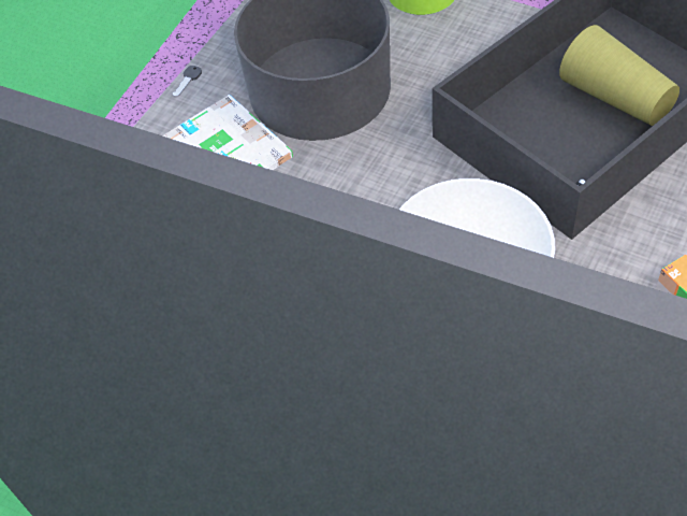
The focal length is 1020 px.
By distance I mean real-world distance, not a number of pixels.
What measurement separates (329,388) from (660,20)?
2.489ft

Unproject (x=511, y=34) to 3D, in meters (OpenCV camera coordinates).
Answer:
(0.182, -0.241, 1.101)

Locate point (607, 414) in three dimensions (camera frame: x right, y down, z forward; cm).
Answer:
(12.8, 7.6, 49.4)

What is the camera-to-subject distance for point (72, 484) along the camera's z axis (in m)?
1.09

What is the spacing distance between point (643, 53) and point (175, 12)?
1.32m

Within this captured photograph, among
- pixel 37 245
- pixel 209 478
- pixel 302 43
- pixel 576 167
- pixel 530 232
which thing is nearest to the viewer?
pixel 37 245

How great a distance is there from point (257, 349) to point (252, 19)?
0.63m

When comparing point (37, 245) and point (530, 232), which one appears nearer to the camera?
point (37, 245)

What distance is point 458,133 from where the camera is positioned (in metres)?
1.08

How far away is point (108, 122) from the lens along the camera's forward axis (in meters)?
0.52

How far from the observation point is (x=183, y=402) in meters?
0.74

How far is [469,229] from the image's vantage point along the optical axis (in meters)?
1.04

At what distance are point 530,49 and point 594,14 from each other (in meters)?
0.11

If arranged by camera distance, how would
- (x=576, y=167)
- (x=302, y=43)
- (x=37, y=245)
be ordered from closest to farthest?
(x=37, y=245) < (x=576, y=167) < (x=302, y=43)

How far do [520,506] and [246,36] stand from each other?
696 mm

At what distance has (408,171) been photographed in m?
1.10

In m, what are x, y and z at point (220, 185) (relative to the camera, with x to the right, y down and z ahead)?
(-0.059, -0.035, 0.488)

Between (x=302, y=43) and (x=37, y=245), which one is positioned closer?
(x=37, y=245)

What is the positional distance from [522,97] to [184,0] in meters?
1.31

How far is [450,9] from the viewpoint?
124.3 centimetres

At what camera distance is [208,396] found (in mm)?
709

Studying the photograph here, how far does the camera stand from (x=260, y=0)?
1.15 m
